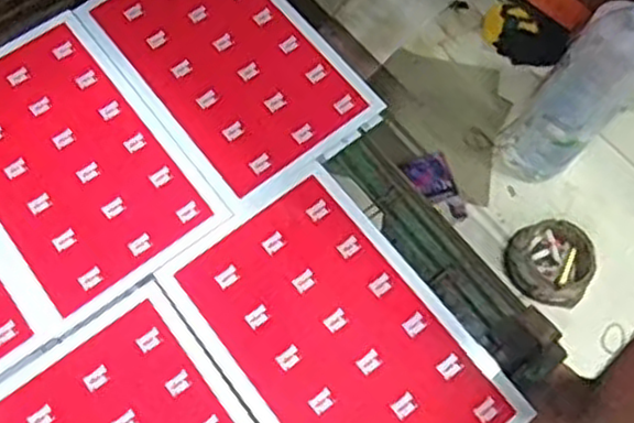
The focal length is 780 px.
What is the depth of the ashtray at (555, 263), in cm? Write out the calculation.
Edge pixels: (502, 262), (596, 262)
Physical span ~ 11.7 cm
Span in the image = 596 - 502 = 94 px
Depth = focal length * physical span / span in the image = 780 * 11.7 / 94 = 97.1 cm
